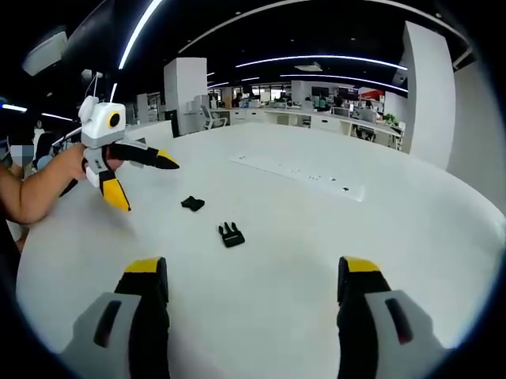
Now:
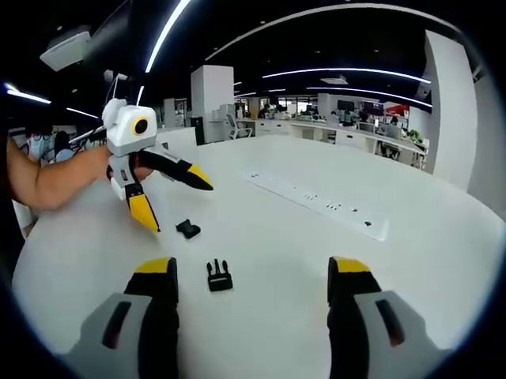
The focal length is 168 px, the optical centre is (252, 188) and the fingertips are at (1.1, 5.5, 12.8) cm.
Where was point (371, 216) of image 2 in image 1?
[349, 184]
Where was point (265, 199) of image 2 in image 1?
[255, 175]
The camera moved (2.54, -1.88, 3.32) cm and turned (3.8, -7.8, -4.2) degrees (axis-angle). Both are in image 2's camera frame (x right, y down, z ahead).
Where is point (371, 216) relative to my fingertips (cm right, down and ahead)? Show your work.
In image 1: (349, 184)
Lens distortion: too large to triangulate
Estimated depth ≈ 19.5 cm
Right of the camera ≈ 17.3 cm
Down from the camera ≈ 4.0 cm
From the fingertips = (right, down, depth) − fingertips = (17.3, 4.0, 19.5) − (1.1, 5.5, 12.8) = (16.2, -1.5, 6.7) cm
Between the fingers? no
